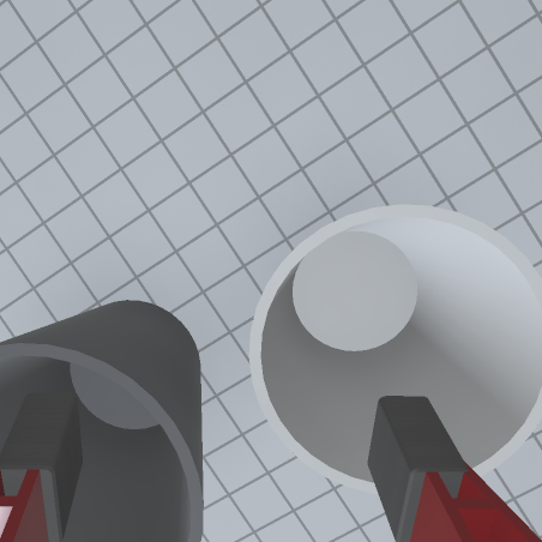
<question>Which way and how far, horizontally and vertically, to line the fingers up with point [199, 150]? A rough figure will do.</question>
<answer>You point straight at point [199, 150] after moving 1 centimeter left and 3 centimeters up.</answer>
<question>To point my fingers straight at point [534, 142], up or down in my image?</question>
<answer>For pointing at point [534, 142], the required shift in the wrist image is up.</answer>
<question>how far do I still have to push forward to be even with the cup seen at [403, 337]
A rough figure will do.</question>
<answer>For the fingertips to be even with the cup seen at [403, 337], the arm must advance 9 centimeters.</answer>
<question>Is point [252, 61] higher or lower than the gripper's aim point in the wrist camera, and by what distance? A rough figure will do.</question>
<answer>Viewed through the wrist-mounted camera, point [252, 61] is displaced vertically from the gripper's boresight by 6 centimeters up.</answer>
